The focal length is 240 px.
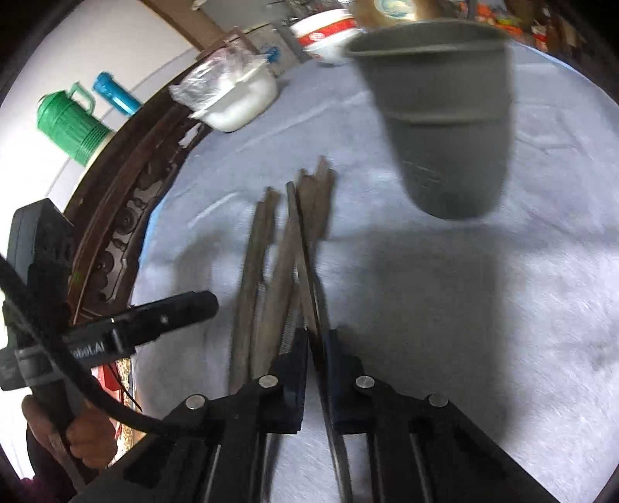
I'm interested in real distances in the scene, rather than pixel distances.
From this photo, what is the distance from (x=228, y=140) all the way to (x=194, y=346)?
0.379m

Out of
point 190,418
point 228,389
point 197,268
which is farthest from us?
point 197,268

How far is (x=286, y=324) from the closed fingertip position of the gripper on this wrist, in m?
0.029

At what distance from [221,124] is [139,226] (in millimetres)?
282

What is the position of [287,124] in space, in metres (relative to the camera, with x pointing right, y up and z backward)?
(-0.037, 0.207, -0.285)

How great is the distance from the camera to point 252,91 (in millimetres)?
323

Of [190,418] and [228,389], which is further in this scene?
[228,389]

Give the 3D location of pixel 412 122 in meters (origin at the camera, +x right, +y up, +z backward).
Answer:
(0.040, 0.062, -0.077)

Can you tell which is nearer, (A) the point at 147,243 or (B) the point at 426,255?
(B) the point at 426,255

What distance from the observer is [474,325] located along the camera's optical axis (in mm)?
98

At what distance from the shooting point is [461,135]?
0.073 meters

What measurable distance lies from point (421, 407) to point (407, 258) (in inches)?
3.42

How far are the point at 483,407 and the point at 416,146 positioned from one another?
127 millimetres

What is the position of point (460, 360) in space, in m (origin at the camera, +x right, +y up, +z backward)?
(0.072, -0.043, -0.095)

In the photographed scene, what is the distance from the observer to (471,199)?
105 mm

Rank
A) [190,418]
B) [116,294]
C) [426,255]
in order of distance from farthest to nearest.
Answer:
[116,294] > [426,255] > [190,418]

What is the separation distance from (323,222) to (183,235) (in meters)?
0.227

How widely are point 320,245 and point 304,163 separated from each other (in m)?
0.105

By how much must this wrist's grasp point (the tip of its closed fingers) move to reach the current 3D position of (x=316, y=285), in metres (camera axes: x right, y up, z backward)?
(0.001, 0.028, -0.025)

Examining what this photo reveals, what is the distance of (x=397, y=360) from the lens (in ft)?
0.367

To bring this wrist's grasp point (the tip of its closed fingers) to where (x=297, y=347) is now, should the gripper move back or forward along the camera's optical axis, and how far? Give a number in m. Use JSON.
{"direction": "back", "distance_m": 0.022}

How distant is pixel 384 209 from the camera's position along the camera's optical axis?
15.2 cm

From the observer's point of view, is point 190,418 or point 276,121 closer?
point 190,418

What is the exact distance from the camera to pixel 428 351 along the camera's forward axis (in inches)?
4.16

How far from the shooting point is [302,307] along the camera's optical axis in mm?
151

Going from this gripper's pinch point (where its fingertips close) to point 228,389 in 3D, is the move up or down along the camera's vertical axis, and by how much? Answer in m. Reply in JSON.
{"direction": "down", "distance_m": 0.050}

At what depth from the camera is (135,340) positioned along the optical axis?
8.8 centimetres
